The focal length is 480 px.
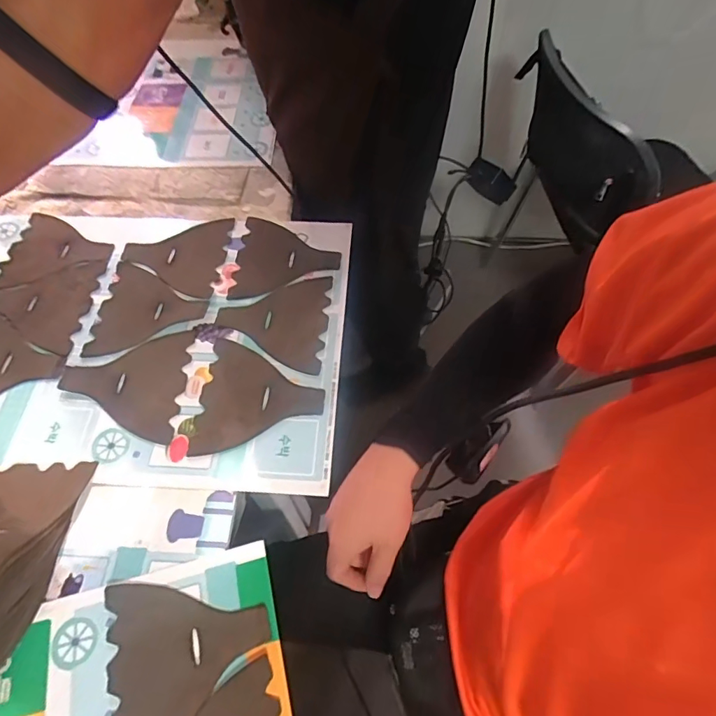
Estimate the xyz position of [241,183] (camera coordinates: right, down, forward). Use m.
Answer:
(-0.184, -0.276, 0.759)

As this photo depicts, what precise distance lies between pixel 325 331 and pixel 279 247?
16.8 cm

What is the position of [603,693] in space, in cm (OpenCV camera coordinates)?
(15.6, 21.3, 30.4)

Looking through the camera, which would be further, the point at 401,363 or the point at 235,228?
the point at 401,363

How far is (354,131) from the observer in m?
0.638

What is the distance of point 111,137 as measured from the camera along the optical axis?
85.5cm

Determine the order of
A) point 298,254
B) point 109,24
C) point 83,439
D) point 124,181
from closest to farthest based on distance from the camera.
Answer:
point 109,24 → point 83,439 → point 298,254 → point 124,181

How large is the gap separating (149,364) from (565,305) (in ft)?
1.615

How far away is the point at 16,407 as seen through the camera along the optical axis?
56.0cm

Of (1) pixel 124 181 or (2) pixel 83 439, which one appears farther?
(1) pixel 124 181

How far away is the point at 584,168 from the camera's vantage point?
0.945 meters

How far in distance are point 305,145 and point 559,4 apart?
1.955ft

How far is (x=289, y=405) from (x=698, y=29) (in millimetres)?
1172

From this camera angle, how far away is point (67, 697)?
1.372 feet

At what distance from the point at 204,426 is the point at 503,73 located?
1.024 metres

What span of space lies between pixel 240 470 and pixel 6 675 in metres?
0.262

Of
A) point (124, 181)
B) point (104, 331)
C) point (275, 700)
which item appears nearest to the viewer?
point (275, 700)

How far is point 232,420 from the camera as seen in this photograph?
0.553 m

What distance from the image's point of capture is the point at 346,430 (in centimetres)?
136.2

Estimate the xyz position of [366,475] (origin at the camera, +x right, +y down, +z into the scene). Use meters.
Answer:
(0.008, 0.110, 0.451)

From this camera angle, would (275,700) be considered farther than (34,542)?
No

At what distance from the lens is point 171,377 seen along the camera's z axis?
0.583m

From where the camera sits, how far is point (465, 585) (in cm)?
52.4
